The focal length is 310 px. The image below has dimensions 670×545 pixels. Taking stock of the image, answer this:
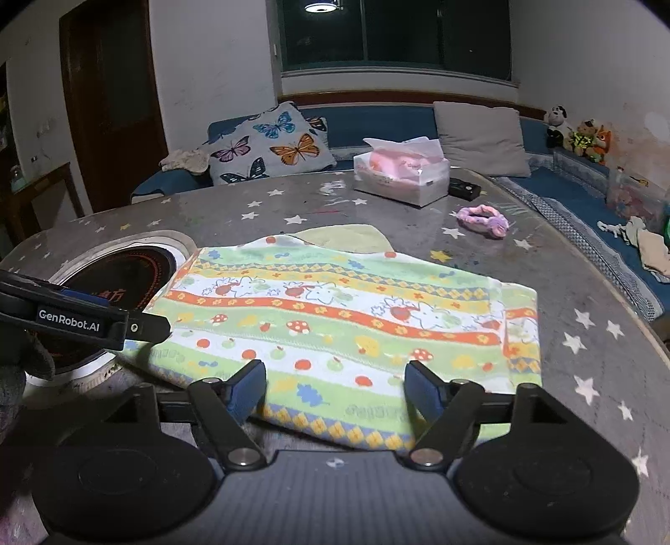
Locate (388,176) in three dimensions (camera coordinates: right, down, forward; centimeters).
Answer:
(7.3, -15.4, 39.9)

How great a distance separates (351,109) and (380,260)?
1.672 metres

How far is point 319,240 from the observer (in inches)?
11.52

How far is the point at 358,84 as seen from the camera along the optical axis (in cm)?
197.1

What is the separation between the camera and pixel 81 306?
0.121 m

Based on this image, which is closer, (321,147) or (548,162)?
(321,147)

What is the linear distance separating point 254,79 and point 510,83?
2160 millimetres

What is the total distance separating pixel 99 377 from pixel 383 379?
0.222 metres

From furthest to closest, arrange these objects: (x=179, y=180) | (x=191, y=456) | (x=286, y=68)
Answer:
(x=286, y=68) > (x=179, y=180) > (x=191, y=456)

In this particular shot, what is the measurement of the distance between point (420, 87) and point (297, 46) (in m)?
1.029

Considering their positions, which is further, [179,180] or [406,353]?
[179,180]

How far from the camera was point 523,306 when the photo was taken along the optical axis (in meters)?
0.208

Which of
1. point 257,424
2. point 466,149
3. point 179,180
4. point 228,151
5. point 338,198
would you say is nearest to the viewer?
point 257,424

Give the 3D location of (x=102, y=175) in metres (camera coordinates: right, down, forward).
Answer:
(-1.856, -0.917, 1.854)

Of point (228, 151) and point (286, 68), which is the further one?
point (286, 68)

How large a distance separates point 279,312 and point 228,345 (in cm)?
4.0

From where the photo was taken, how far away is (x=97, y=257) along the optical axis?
1.224ft

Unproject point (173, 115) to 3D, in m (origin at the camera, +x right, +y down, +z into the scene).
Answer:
(-1.056, -1.145, 1.605)

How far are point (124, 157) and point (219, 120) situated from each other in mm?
886

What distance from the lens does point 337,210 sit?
15.78 inches

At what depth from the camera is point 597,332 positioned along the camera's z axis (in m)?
0.193

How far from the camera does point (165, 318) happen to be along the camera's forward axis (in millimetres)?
186

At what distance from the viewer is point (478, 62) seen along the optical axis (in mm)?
1971
